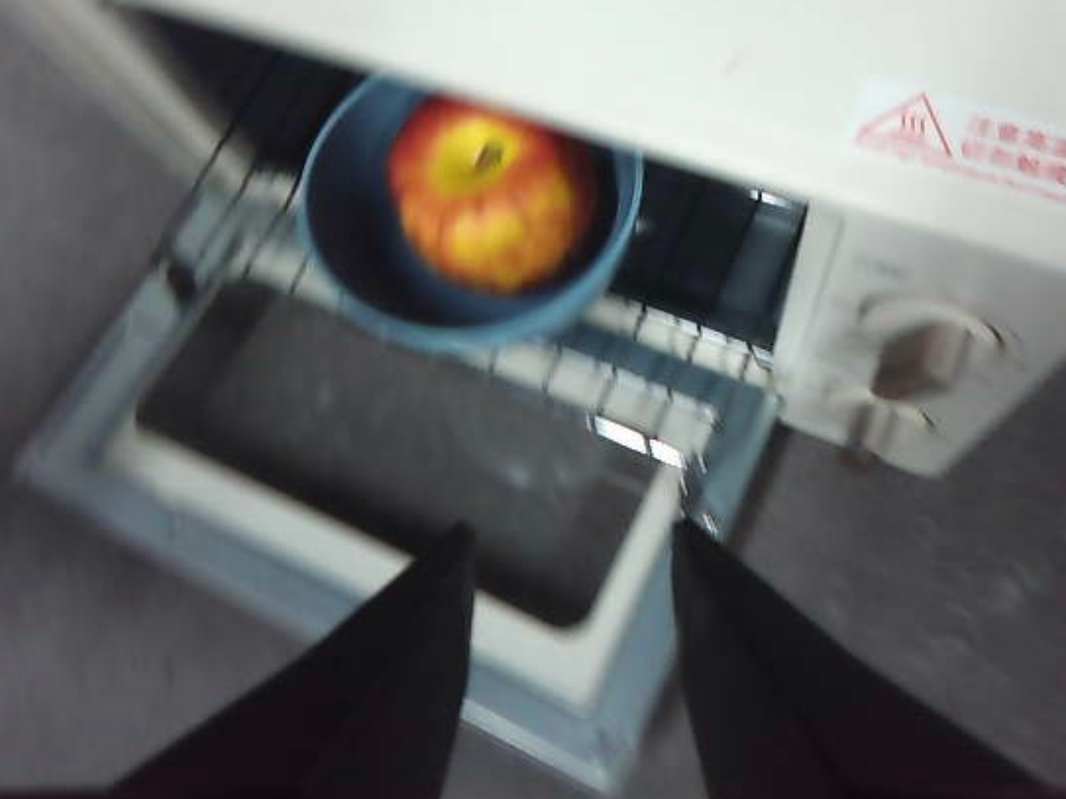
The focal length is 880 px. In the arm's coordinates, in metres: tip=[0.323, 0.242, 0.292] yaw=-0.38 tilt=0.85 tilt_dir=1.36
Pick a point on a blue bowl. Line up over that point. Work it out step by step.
Blue bowl: at (393, 293)
Where the gripper would land: (687, 704)
Gap right in the picture ~ -0.089 m
Gap up in the picture ~ 0.125 m
Picture right, in the arm's axes = (cos(yaw), sin(yaw)) = (cos(-0.38), sin(-0.38)) = (0.929, -0.371)
Picture up, in the arm's axes = (-sin(yaw), cos(yaw)) = (0.371, 0.929)
Move = gap right * picture right + gap up * picture up = -0.089 * (0.929, -0.371) + 0.125 * (0.371, 0.929) = (-0.036, 0.149) m
Goal = tip + move = (0.323, 0.242) + (-0.036, 0.149) = (0.287, 0.391) m
Distance to move = sqrt((-0.036)**2 + 0.149**2) = 0.153 m
Lined up before moving (within 0.02 m)? 0.153 >= 0.02, so no
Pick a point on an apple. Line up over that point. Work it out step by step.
Apple: at (495, 193)
Where the gripper would land: (687, 704)
Gap right in the picture ~ -0.043 m
Gap up in the picture ~ 0.137 m
Picture right, in the arm's axes = (cos(yaw), sin(yaw)) = (cos(-0.38), sin(-0.38)) = (0.929, -0.371)
Picture up, in the arm's axes = (-sin(yaw), cos(yaw)) = (0.371, 0.929)
Move = gap right * picture right + gap up * picture up = -0.043 * (0.929, -0.371) + 0.137 * (0.371, 0.929) = (0.011, 0.143) m
Goal = tip + move = (0.323, 0.242) + (0.011, 0.143) = (0.334, 0.385) m
Distance to move = sqrt(0.011**2 + 0.143**2) = 0.143 m
Lined up before moving (within 0.02 m)? 0.143 >= 0.02, so no
